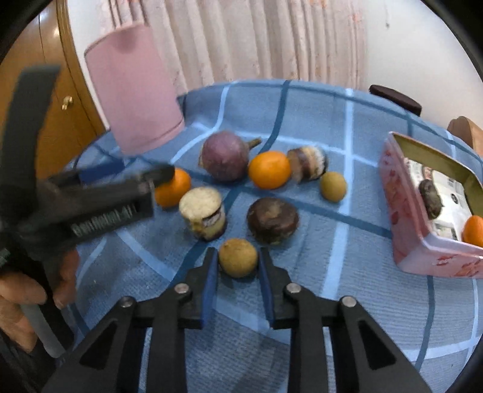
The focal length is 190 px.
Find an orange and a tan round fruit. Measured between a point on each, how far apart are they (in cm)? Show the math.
Orange: at (269, 169), depth ≈ 16.1 cm
Tan round fruit: at (238, 257), depth ≈ 10.9 cm
Difference across the image ≈ 6.9 cm
Depth difference = 16.1 - 10.9 = 5.2 cm
Straight-line distance = √(difference across the image² + depth difference²) = √(6.9² + 5.2²) = 8.6 cm
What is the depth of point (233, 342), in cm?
9.3
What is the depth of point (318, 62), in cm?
106.1
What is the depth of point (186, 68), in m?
0.726
